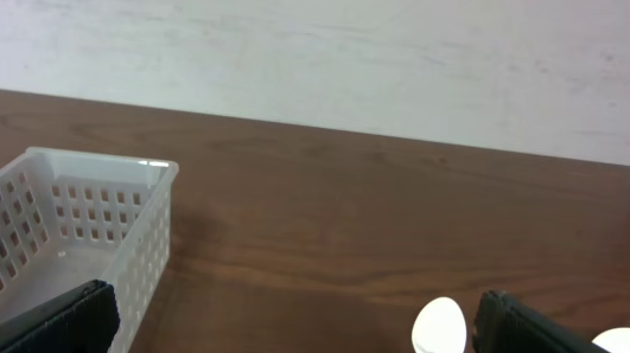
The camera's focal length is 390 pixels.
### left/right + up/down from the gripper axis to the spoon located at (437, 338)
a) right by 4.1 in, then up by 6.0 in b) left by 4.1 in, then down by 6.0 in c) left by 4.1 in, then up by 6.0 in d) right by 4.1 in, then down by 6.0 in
d

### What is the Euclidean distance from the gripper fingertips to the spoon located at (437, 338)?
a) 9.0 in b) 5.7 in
a

